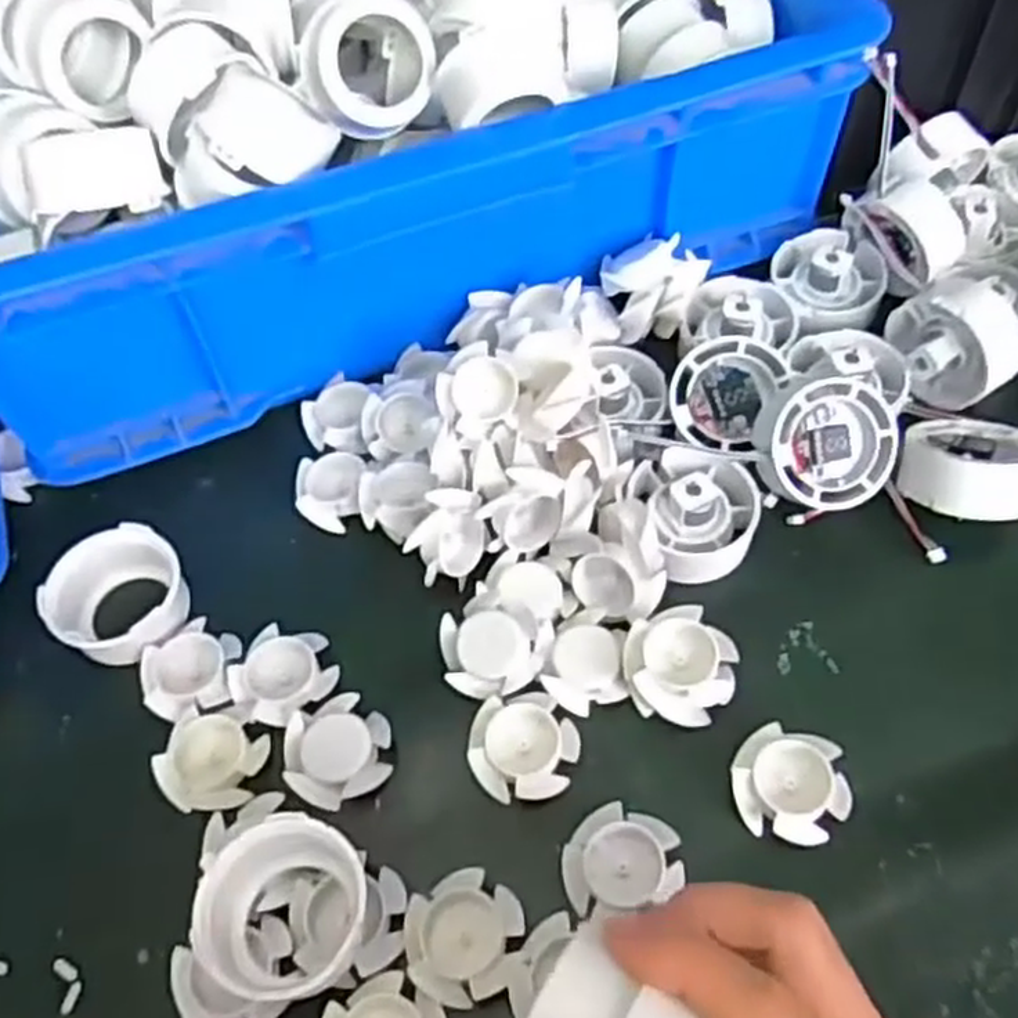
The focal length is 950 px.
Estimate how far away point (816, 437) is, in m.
0.394
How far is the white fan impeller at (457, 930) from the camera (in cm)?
32.2
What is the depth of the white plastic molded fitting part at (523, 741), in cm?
35.8
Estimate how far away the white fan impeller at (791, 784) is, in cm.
34.4
